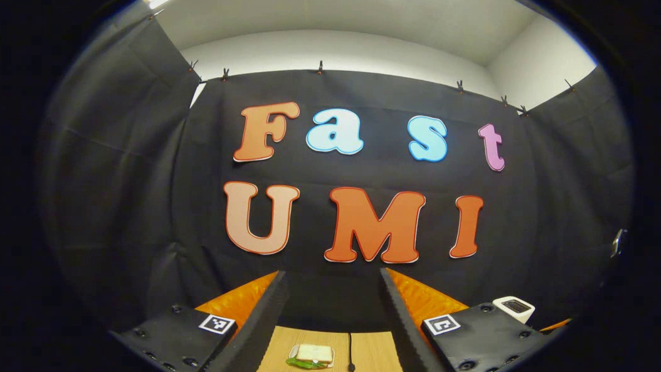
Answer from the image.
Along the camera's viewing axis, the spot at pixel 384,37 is 1.47 metres out.
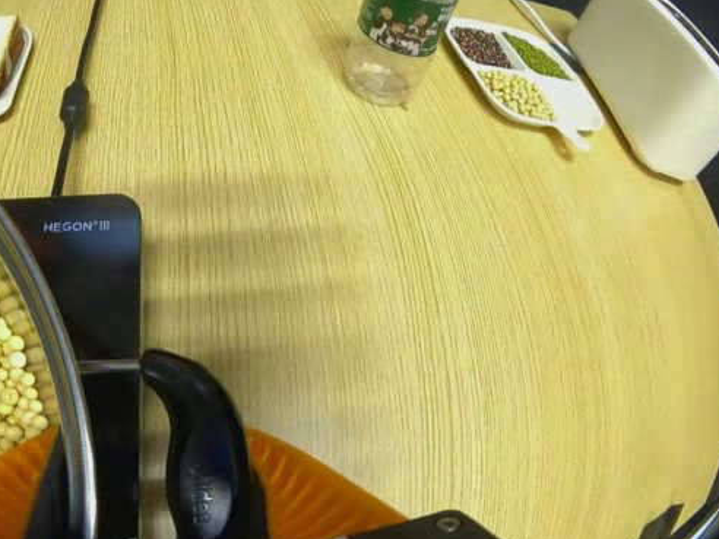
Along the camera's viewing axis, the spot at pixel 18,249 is 0.10 metres out.
